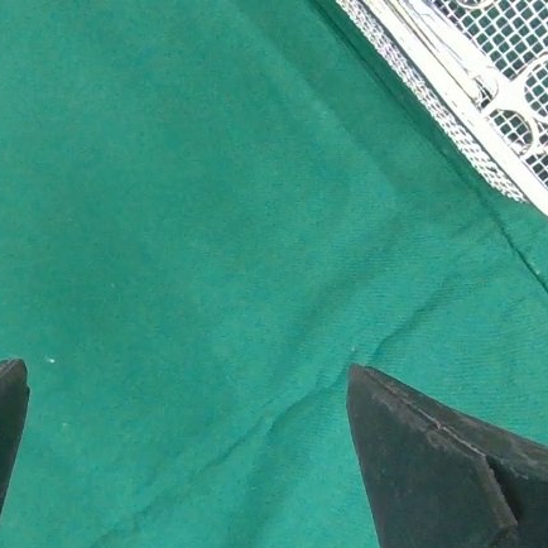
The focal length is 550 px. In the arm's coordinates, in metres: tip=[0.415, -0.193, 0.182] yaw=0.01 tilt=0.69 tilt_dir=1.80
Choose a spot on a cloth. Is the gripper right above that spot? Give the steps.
Cloth: pixel (125, 192)
Where the gripper would land: (241, 282)
Error right in the image ≈ -0.065 m
Error up in the image ≈ 0.049 m
Image right, in the arm's axes = (cos(yaw), sin(yaw)) = (cos(0.01), sin(0.01)) = (1.000, 0.010)
Image up, in the arm's axes = (-sin(yaw), cos(yaw)) = (-0.010, 1.000)
Move = error right * image right + error up * image up = -0.065 * (1.000, 0.010) + 0.049 * (-0.010, 1.000) = (-0.065, 0.048) m
New position = tip + move = (0.415, -0.193) + (-0.065, 0.048) = (0.350, -0.145) m
Length of the move = sqrt((-0.065)^2 + 0.048^2) = 0.081 m
Lined up (within 0.02 m)? 0.081 >= 0.02, so no
